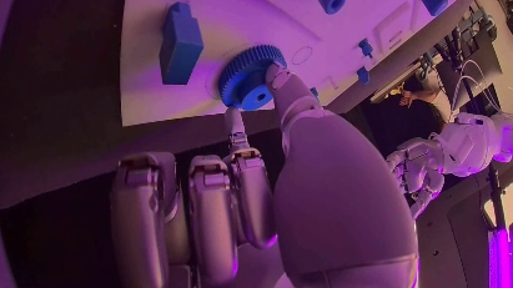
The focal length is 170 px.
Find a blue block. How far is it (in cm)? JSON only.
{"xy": [181, 46], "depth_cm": 5.4}
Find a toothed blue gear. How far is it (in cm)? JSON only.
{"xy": [242, 84], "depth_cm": 12.7}
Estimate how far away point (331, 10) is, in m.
0.075
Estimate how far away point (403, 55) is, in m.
0.371
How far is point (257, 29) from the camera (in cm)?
10.2
